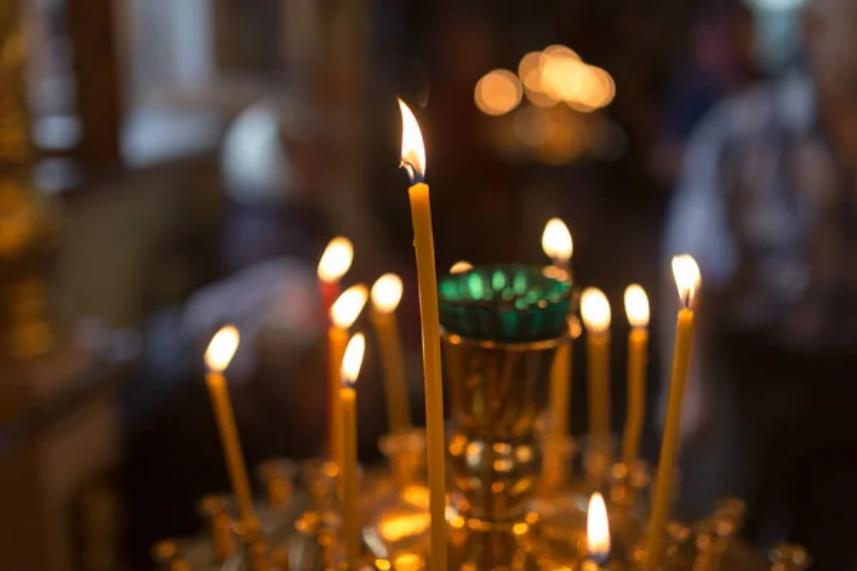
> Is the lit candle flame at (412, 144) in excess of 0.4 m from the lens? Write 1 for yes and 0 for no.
1
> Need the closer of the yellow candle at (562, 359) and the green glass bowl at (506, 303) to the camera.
green glass bowl
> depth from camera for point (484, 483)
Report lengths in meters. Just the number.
0.688
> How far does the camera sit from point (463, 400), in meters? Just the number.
0.695
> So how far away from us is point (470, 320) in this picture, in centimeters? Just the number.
66.6
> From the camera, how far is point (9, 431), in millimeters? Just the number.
1101
